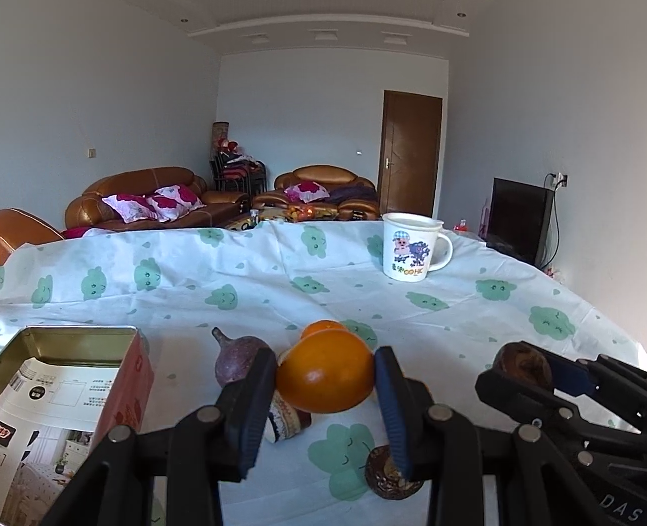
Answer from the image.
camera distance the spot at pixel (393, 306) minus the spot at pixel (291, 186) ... -340 centimeters
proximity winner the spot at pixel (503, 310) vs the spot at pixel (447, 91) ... The spot at pixel (503, 310)
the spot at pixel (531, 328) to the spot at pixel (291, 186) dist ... 368 centimeters
